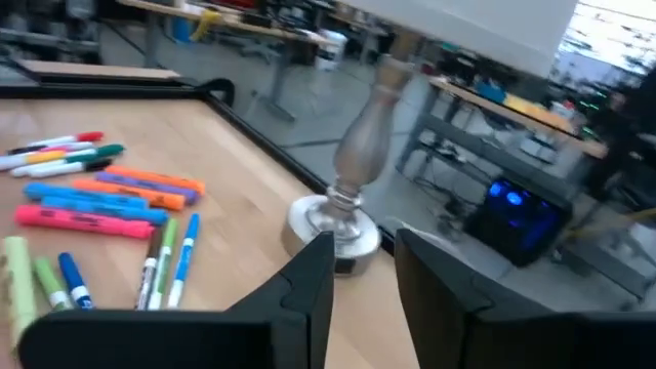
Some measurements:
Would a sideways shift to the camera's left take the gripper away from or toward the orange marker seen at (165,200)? toward
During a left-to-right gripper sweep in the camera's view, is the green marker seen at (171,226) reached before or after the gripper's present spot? before
